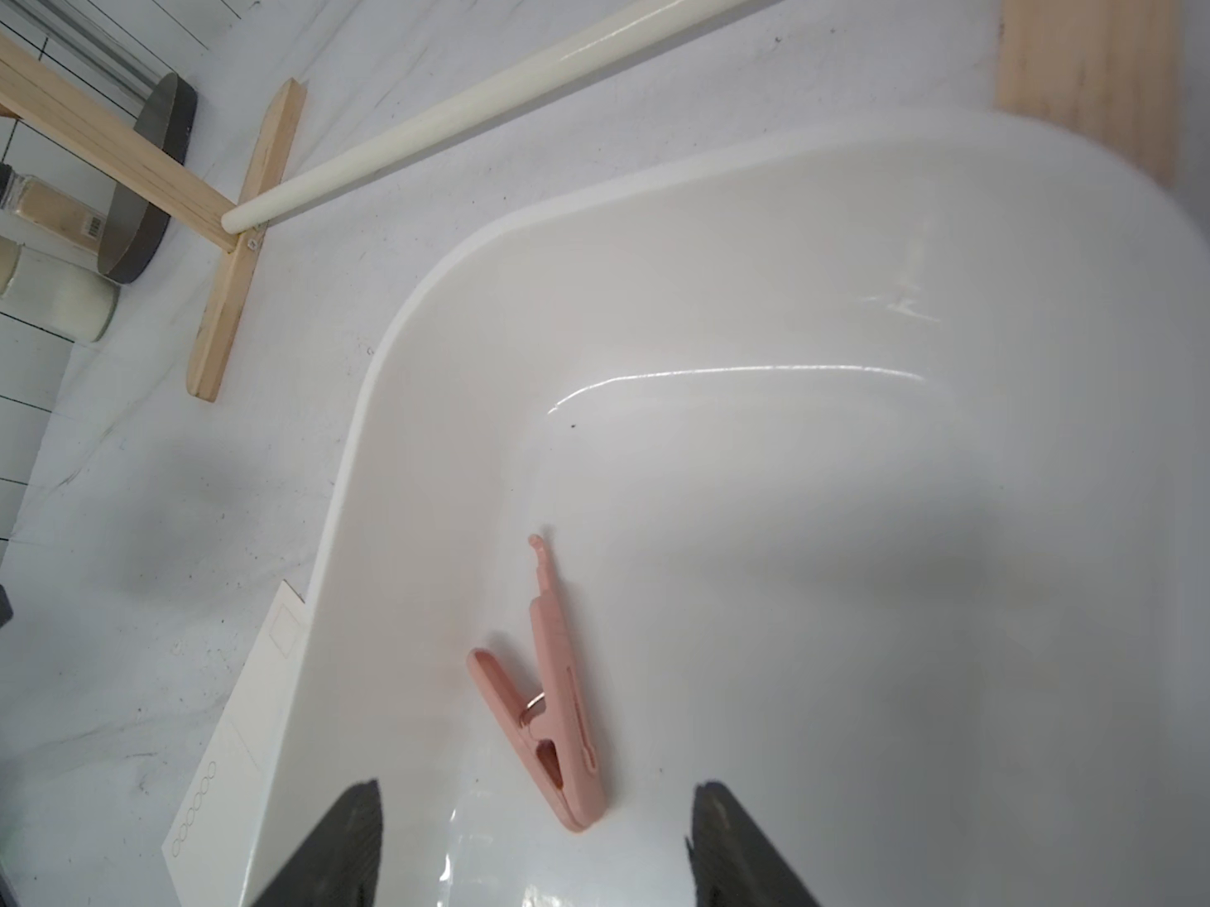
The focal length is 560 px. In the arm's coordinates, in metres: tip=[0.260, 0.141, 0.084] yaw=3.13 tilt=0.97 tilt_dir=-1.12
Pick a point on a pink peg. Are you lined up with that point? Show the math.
Pink peg: at (566, 687)
Where the gripper would land if it went straight down: (665, 786)
Gap right in the picture ≈ -0.026 m
Gap up in the picture ≈ 0.023 m
Picture right, in the arm's axes = (cos(yaw), sin(yaw)) = (cos(3.13), sin(3.13)) = (-1.000, 0.012)
Picture up, in the arm's axes = (-sin(yaw), cos(yaw)) = (-0.012, -1.000)
Move = gap right × picture right + gap up × picture up = -0.026 × (-1.000, 0.012) + 0.023 × (-0.012, -1.000) = (0.026, -0.023) m
New position = tip + move = (0.260, 0.141) + (0.026, -0.023) = (0.286, 0.118) m
Distance to move = √(0.026² + (-0.023)²) = 0.035 m
Lined up (within 0.02 m)? 0.035 ≥ 0.02, so no
